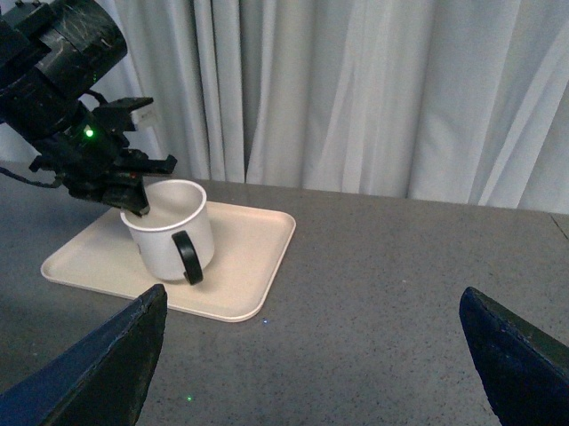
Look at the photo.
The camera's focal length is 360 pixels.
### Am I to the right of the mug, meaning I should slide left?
yes

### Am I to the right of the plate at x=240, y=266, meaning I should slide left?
yes

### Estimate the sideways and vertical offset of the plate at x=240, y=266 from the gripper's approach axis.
left 70 mm and down 231 mm

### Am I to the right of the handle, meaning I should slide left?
yes

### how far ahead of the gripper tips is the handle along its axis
234 mm

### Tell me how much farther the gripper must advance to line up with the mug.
249 mm

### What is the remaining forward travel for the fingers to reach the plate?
309 mm

